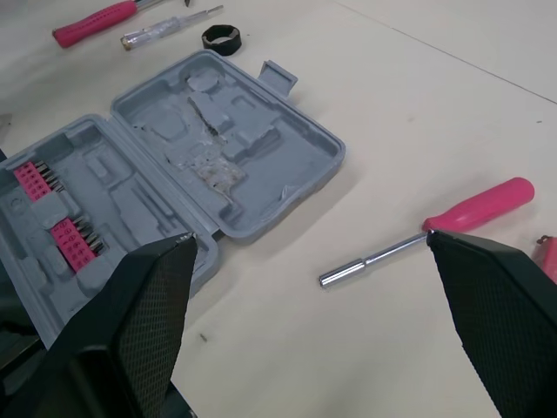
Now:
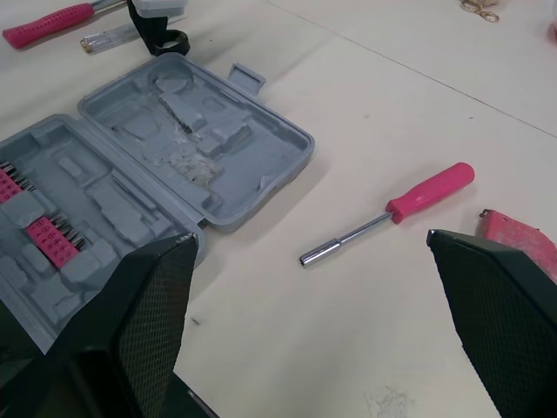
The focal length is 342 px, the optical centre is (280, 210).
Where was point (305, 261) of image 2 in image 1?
[325, 282]
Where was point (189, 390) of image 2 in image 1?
[190, 410]
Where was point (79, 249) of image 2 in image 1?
[97, 253]
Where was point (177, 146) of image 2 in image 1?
[203, 149]
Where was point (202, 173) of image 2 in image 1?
[224, 179]
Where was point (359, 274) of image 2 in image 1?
[383, 301]
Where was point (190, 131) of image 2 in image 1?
[216, 133]
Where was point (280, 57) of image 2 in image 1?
[320, 51]
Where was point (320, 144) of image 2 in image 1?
[354, 151]
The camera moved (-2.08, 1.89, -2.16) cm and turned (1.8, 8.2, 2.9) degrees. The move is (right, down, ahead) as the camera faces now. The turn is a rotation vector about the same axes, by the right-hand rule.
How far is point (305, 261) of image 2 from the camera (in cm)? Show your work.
In image 1: (325, 282)
Lens distortion: small
With the camera's turn undone = (325, 282) rotated by (-1.8, -8.2, -2.9) degrees = (280, 291)
Shift in y = 291 − 261 = 30 px
Pixels from centre = 291 − 210 = 81 px
Depth = (focal length × move down − pixels from centre × move ahead) ÷ shift = (342 × 1.89 − 81 × (-2.16)) ÷ 30 = (646.38 − (-174.96)) ÷ 30 = 821.34 ÷ 30 = 27.4 cm
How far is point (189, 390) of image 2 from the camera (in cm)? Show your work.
In image 1: (190, 410)
Lens distortion: small
With the camera's turn undone = (190, 410) rotated by (-1.8, -8.2, -2.9) degrees = (144, 441)
Shift in y = 441 − 390 = 51 px
Pixels from centre = 441 − 210 = 231 px
Depth = (focal length × move down − pixels from centre × move ahead) ÷ shift = (342 × 1.89 − 231 × (-2.16)) ÷ 51 = (646.38 − (-498.96)) ÷ 51 = 1145.34 ÷ 51 = 22.5 cm
